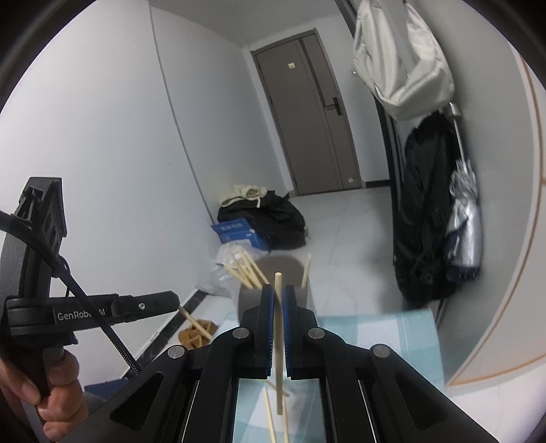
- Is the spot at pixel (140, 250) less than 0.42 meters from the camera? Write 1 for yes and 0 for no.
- 0
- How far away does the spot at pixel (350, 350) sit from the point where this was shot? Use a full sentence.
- The distance from the camera to the spot at pixel (350, 350) is 0.07 meters.
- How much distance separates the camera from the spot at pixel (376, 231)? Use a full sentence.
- The picture puts the spot at pixel (376, 231) at a depth of 1.41 meters.
